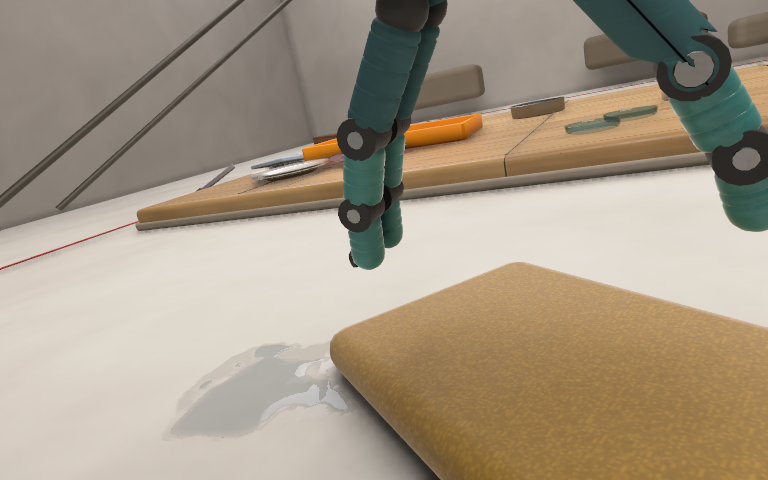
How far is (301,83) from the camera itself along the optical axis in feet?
13.01

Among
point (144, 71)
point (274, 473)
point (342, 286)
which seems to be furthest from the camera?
point (144, 71)

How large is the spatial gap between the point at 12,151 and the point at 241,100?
151.6cm

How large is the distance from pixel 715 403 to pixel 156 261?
2.561 feet

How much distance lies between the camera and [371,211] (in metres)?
0.21

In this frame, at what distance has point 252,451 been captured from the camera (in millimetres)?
266

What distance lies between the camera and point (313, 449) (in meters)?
0.26

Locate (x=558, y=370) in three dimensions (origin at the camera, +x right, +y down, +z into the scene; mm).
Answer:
(80, 60, 228)

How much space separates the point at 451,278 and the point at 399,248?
13.8cm

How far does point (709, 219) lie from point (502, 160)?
1.131 ft

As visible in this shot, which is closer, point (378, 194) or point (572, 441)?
point (572, 441)

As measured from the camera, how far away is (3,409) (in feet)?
1.25

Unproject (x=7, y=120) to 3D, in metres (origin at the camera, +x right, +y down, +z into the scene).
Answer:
(-1.569, -0.498, 2.065)

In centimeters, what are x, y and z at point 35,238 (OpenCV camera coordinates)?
(-103.6, -0.4, 147.2)

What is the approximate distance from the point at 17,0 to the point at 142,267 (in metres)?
2.11

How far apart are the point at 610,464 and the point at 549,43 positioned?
3412 millimetres

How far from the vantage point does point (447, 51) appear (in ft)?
11.24

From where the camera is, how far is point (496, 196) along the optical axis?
0.74m

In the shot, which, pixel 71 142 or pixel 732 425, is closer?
pixel 732 425

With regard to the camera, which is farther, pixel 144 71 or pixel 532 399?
pixel 144 71

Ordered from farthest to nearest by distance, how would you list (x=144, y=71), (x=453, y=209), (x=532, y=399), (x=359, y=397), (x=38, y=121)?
(x=144, y=71), (x=38, y=121), (x=453, y=209), (x=359, y=397), (x=532, y=399)

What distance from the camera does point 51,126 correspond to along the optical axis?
7.290 ft

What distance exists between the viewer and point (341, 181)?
0.90 m
